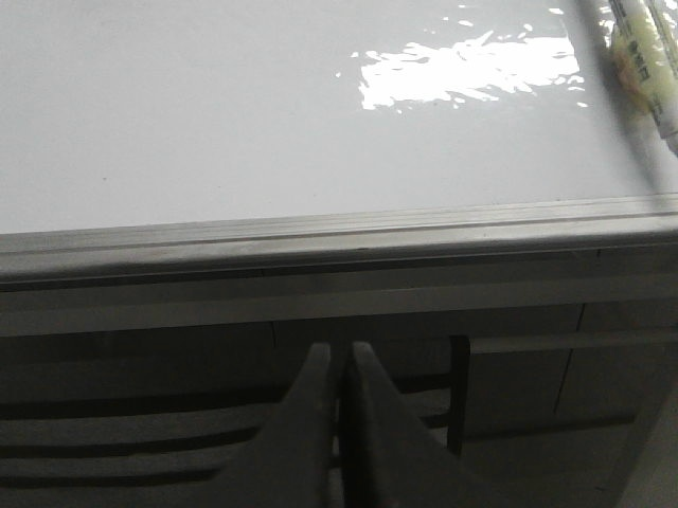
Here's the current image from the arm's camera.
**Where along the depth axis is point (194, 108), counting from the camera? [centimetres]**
25.4 centimetres

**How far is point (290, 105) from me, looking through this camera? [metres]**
0.253 metres

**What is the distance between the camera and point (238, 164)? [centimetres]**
24.8 centimetres

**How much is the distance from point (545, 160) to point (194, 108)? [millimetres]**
168 millimetres

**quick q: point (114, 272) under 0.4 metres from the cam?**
Yes

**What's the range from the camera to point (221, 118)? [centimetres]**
25.2 centimetres

